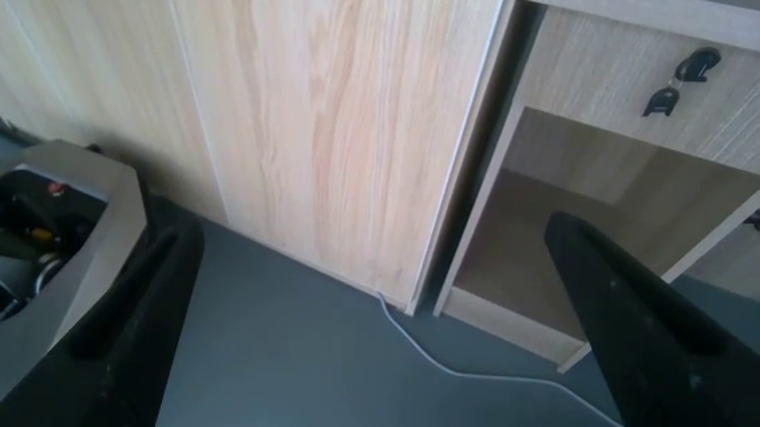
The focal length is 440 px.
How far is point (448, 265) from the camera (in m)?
0.887
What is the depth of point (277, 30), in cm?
57.0
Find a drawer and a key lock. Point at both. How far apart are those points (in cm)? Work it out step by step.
Drawer: pixel (604, 60), depth ≈ 43.8 cm
Key lock: pixel (704, 58), depth ≈ 39.3 cm
Offset across the image ≈ 6.6 cm
Depth offset = 43.8 − 39.3 = 4.5 cm
Distance = √(offset across the image² + depth offset²) = √(6.6² + 4.5²) = 8.0 cm
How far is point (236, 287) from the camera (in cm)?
102.8
